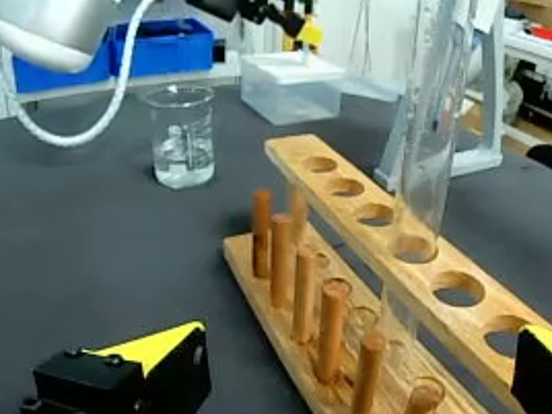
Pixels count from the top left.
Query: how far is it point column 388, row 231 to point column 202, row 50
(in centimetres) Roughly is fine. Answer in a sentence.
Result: The 3D distance between point column 388, row 231 and point column 202, row 50 comes to 164 centimeters.
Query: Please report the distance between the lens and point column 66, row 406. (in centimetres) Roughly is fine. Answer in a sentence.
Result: Point column 66, row 406 appears at a camera distance of 7 centimeters.
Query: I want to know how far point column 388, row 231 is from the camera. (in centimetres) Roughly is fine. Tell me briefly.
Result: Point column 388, row 231 is at a depth of 20 centimeters.
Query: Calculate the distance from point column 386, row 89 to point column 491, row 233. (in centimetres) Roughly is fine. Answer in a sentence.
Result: As the crow flies, point column 386, row 89 to point column 491, row 233 is 35 centimeters.
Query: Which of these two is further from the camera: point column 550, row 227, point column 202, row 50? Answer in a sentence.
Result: In terms of distance to the camera, between point column 550, row 227 and point column 202, row 50 the larger belongs to point column 202, row 50.
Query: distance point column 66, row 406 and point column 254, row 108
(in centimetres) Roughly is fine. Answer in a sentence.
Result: Point column 254, row 108 lies at a distance from point column 66, row 406 of about 55 centimeters.
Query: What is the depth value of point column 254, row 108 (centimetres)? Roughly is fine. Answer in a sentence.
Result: Point column 254, row 108 appears at a camera distance of 59 centimeters.
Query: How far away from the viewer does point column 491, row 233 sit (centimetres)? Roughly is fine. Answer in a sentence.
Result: Point column 491, row 233 appears at a camera distance of 34 centimeters.
